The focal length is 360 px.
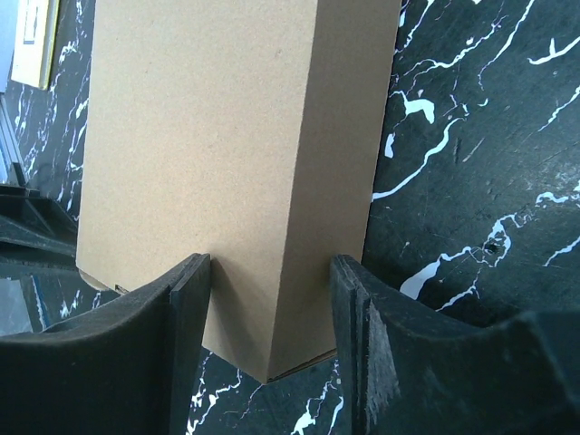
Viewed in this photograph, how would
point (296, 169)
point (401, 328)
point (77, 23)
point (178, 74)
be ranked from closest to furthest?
point (401, 328) < point (296, 169) < point (178, 74) < point (77, 23)

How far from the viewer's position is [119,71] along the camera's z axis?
0.197m

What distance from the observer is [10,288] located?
59.5 centimetres

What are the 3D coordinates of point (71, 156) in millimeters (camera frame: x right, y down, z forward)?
(-265, -78, 427)

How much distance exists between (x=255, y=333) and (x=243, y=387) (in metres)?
0.110

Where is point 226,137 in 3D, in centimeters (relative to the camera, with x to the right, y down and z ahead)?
(-2.6, -3.4, 14.3)

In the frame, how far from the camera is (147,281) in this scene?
7.04 inches

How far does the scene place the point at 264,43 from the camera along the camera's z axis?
0.133 meters

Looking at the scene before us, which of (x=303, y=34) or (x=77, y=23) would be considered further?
(x=77, y=23)

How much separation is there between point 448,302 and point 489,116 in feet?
0.249

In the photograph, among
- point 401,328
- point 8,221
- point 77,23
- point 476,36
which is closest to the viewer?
point 401,328

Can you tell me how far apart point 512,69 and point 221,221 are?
0.127 m

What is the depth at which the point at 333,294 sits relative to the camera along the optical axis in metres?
0.134

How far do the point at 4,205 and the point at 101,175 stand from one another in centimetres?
12.2

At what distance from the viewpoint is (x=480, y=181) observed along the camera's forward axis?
140 mm

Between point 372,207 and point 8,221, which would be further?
point 8,221

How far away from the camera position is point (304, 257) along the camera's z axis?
0.133 m

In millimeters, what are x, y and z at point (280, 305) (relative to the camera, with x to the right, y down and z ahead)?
(-4, 31, 128)

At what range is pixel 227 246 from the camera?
0.467 ft

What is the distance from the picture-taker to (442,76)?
150 mm

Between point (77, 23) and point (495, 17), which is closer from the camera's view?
point (495, 17)

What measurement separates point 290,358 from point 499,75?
0.446 feet
